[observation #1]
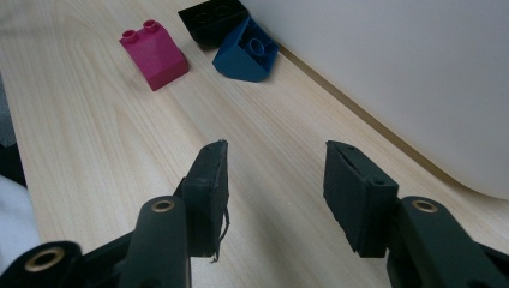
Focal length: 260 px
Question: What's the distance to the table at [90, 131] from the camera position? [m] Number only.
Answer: 0.179

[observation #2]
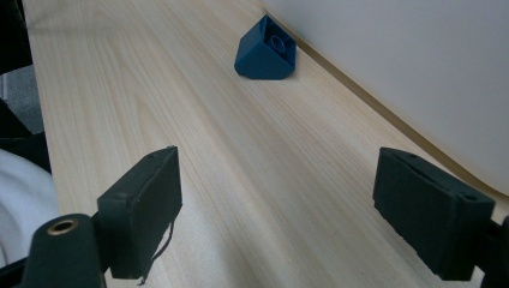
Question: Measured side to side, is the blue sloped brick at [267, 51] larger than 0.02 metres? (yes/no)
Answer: yes

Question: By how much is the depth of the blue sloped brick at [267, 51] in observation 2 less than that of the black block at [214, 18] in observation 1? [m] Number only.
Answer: 0.029

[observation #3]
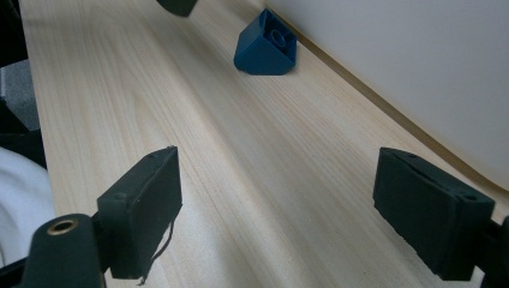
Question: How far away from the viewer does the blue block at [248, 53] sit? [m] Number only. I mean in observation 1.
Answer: 0.180

